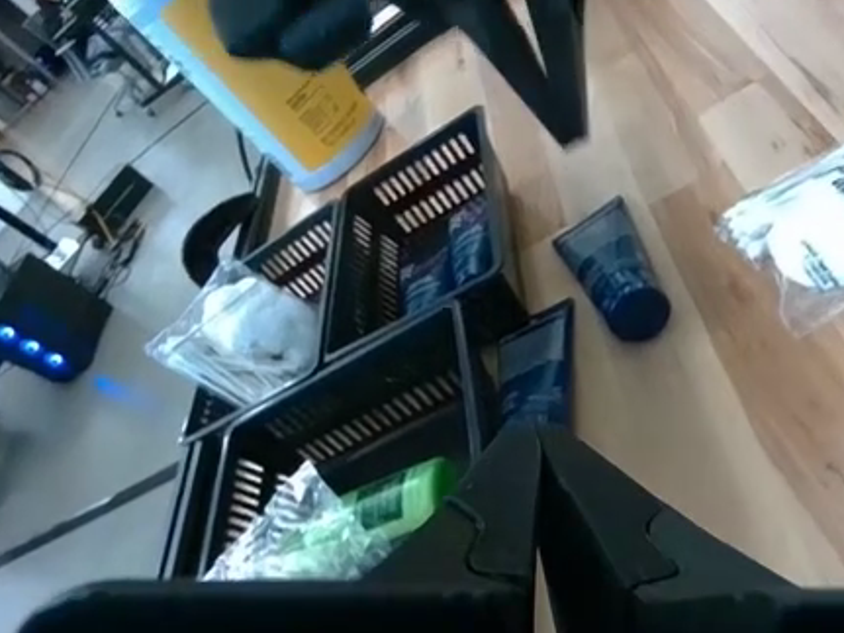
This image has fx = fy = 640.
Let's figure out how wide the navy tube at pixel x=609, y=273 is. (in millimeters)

roughly 32 millimeters

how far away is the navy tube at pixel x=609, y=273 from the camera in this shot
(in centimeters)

About 29.4 centimeters.

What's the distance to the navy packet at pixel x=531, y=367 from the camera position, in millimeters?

Its depth is about 302 millimeters.

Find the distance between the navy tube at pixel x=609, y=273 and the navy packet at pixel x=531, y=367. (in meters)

0.057 meters or so.

